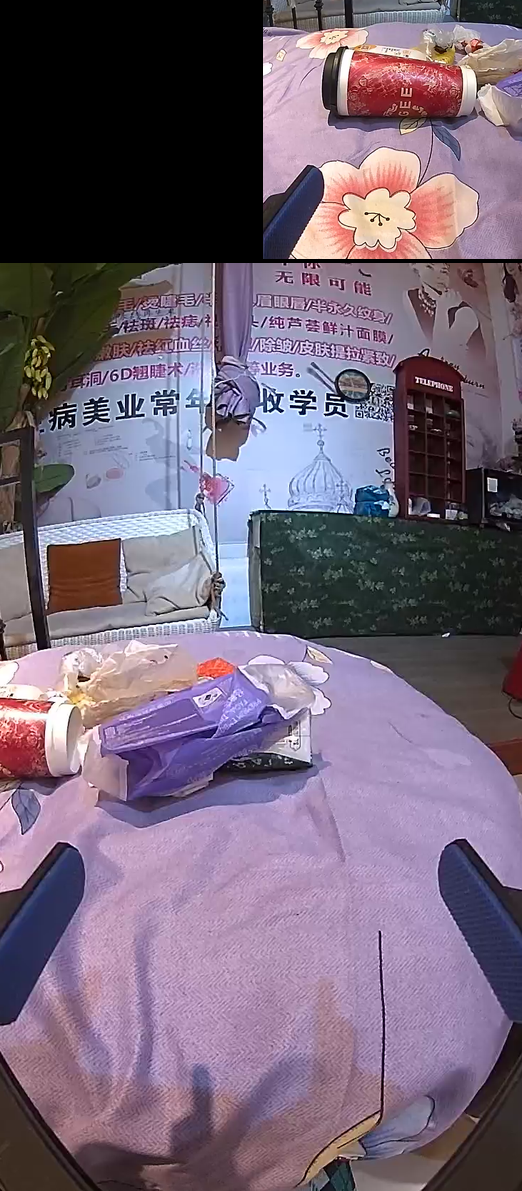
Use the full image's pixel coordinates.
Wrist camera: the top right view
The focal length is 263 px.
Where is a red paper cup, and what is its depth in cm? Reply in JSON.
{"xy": [401, 87], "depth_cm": 30.0}
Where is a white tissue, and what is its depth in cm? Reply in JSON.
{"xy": [500, 105], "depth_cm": 31.4}
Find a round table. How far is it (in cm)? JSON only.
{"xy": [515, 190], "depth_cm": 23.1}
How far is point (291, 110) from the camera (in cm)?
32.9
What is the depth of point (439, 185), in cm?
23.5
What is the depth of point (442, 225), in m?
0.20
